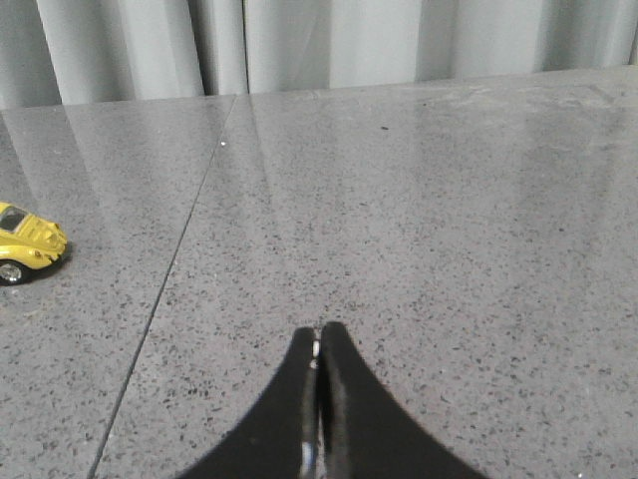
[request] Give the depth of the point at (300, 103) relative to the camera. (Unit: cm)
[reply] 60.5 cm.
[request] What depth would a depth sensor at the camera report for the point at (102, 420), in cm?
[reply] 19.4 cm.
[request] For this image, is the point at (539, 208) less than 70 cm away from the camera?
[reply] Yes.
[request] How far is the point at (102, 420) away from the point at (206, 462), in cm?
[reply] 15.4 cm.
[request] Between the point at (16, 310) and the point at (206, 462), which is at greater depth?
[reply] The point at (16, 310).
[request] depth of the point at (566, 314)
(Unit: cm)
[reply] 23.5 cm.
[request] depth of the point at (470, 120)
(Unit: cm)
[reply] 51.1 cm.
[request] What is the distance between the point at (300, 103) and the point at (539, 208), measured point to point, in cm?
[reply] 35.1 cm.
